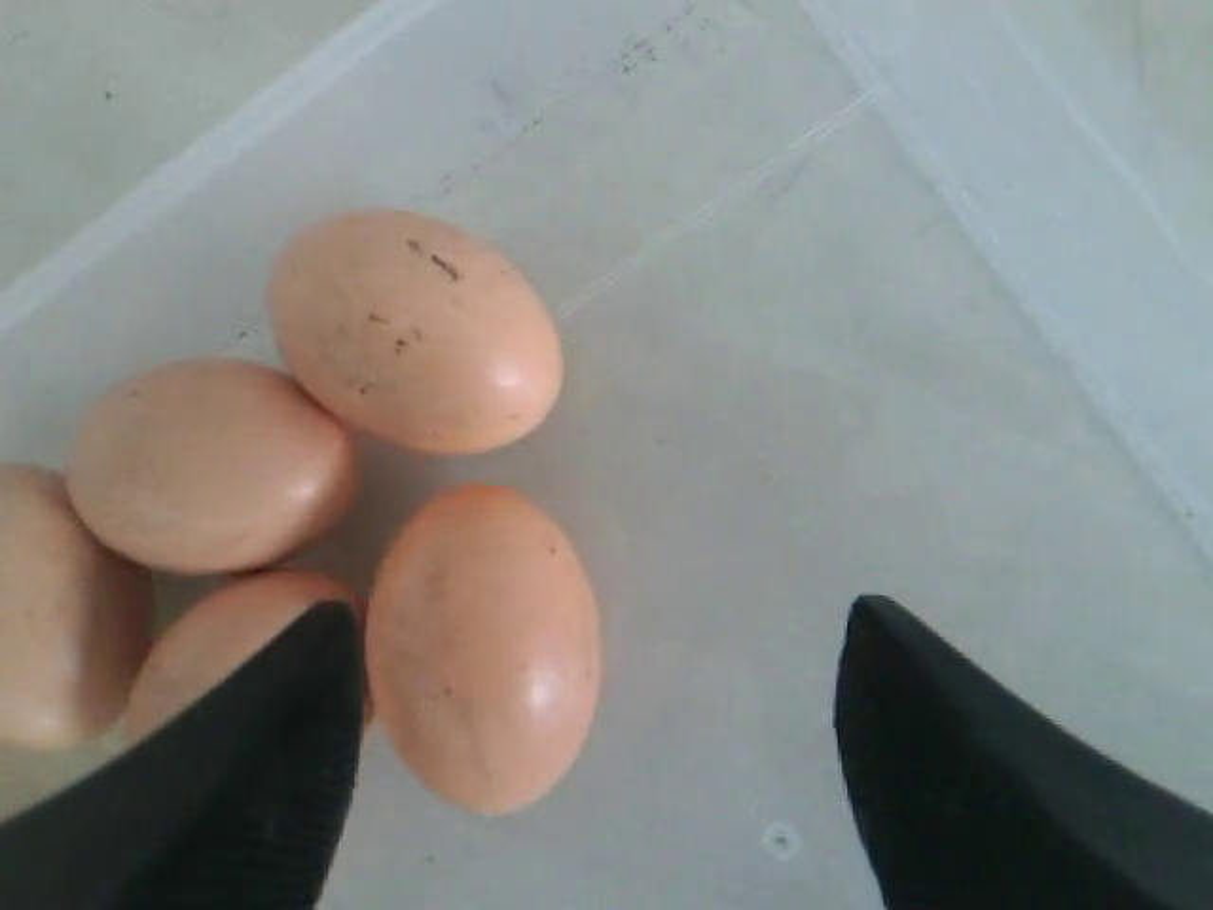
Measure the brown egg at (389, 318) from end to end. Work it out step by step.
True span ≈ 5.4 cm
Edges: (279, 264), (554, 401)
Apparent span = √((554 - 279)² + (401 - 264)²) = 307 px
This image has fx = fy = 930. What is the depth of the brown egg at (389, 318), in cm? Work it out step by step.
Depth = focal length × true span / apparent span = 930 × 5.4 / 307 = 16.4 cm
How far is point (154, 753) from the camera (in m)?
0.082
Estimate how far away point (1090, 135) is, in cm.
18.5
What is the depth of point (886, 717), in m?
0.104
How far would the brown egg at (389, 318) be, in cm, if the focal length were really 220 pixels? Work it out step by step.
Depth = focal length × true span / apparent span = 220 × 5.4 / 307 = 3.9 cm
